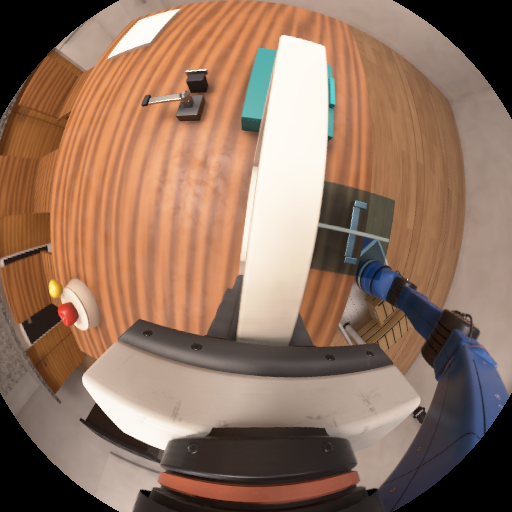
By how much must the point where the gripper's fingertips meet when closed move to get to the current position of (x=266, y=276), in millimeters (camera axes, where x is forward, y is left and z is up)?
(-133, -2, 28)

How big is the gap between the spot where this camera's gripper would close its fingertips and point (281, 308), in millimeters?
130

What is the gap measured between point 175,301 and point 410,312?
706 mm

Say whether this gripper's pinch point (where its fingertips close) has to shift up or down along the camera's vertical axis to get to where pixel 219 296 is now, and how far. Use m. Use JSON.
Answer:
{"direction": "down", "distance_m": 0.056}

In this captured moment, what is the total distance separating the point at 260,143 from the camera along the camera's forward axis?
19.9cm

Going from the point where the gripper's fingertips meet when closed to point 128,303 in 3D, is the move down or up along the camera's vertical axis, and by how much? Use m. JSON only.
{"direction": "down", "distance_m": 0.093}

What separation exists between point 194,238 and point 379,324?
1.316 m

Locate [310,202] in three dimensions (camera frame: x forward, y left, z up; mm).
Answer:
(66, -22, 22)

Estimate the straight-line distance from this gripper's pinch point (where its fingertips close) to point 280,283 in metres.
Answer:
0.135

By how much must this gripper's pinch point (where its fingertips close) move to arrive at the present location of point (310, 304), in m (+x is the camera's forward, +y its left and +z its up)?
(0.201, -0.132, -0.083)

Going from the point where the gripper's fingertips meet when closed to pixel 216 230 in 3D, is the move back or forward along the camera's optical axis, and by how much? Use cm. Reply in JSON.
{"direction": "forward", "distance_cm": 14.5}

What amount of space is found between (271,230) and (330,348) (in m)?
0.062

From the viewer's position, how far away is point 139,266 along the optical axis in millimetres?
356

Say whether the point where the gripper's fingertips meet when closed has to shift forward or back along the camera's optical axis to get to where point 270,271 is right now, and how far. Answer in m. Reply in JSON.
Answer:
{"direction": "back", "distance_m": 0.134}

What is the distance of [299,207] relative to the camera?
66 mm

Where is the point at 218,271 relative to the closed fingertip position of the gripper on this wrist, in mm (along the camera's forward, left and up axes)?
(166, 83, 3)

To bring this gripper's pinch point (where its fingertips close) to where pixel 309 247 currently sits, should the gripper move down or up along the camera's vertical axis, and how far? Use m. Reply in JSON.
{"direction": "up", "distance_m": 0.040}

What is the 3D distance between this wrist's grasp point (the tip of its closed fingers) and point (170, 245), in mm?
245

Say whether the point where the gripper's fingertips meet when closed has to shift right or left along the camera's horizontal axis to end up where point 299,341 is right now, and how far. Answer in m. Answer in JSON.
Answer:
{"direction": "right", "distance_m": 0.023}

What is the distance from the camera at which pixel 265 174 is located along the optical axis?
6.2 cm
